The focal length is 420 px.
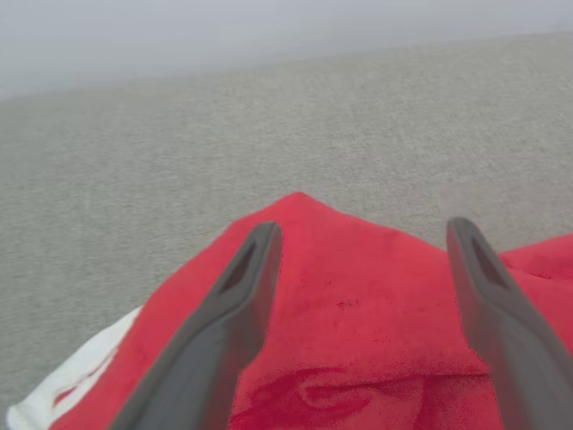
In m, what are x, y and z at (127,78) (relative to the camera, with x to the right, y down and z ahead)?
(-0.190, -0.167, 0.559)

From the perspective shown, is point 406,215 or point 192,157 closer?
point 406,215

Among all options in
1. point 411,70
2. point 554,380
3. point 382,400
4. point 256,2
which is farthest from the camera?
point 256,2

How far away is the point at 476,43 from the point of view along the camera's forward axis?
360mm

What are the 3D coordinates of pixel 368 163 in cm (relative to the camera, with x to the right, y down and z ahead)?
(5.3, -3.4, 27.1)

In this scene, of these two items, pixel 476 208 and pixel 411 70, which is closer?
pixel 476 208

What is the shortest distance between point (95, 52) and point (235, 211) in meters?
0.377

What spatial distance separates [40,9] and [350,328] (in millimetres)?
503

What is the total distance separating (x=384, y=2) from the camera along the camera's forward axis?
49.3 centimetres

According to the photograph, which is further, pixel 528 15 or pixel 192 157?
pixel 528 15

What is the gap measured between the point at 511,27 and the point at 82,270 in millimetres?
570

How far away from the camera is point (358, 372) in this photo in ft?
0.535

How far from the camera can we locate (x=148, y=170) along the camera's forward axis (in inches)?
11.75

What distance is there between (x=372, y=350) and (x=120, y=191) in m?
0.196

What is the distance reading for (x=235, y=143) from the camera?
11.96 inches

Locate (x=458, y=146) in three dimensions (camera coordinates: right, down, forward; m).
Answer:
(0.116, -0.047, 0.270)

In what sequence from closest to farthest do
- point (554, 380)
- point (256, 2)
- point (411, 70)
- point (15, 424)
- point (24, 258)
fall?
point (554, 380) < point (15, 424) < point (24, 258) < point (411, 70) < point (256, 2)

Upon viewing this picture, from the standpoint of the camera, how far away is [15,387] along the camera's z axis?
0.728ft

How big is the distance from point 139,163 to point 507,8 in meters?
0.495

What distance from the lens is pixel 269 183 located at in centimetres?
27.3

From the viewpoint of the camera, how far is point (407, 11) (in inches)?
19.78

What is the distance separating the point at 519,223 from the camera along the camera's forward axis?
0.226 meters

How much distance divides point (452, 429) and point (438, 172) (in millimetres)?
153
